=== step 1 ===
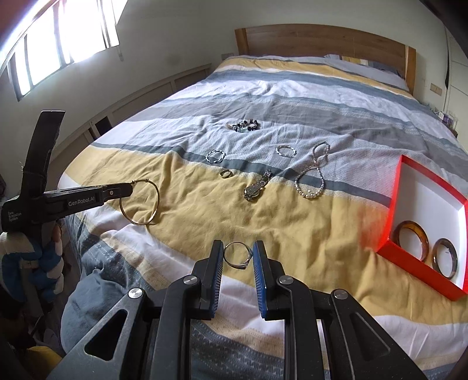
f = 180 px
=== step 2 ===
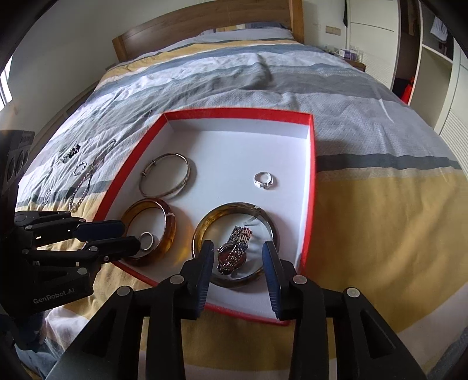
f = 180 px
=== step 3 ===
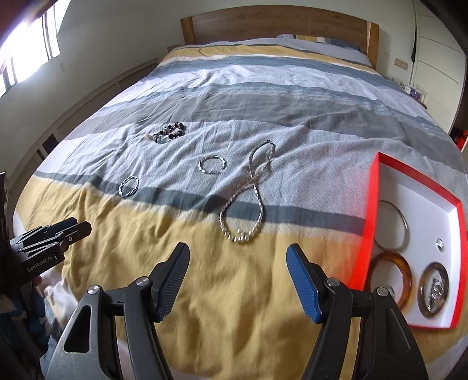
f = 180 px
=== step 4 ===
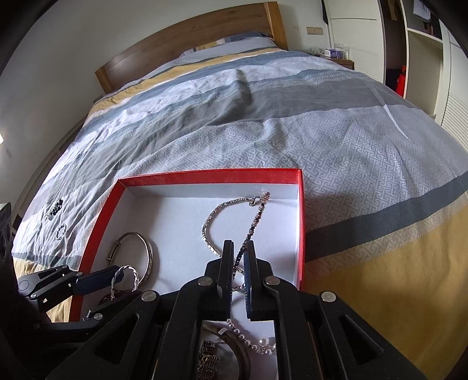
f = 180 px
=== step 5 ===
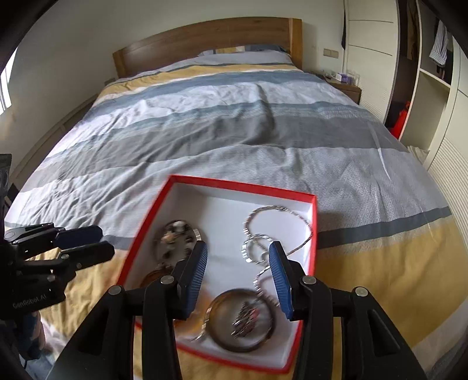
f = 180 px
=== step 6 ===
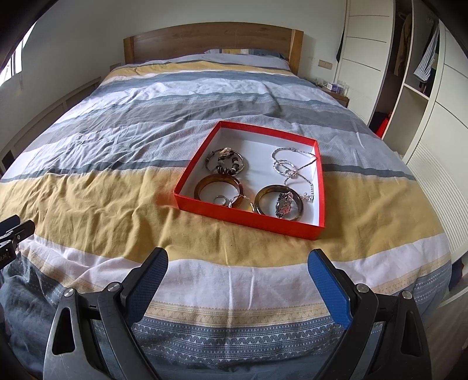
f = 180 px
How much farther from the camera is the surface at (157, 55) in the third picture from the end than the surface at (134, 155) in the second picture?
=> 92.3 centimetres
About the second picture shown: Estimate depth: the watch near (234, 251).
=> 14.5 centimetres
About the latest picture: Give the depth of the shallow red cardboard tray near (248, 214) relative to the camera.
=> 22.2 centimetres
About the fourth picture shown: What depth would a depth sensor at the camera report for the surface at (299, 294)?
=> 7.4 centimetres
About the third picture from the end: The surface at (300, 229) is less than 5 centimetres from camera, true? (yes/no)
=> no
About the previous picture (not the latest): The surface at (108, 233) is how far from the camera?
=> 24.1 centimetres
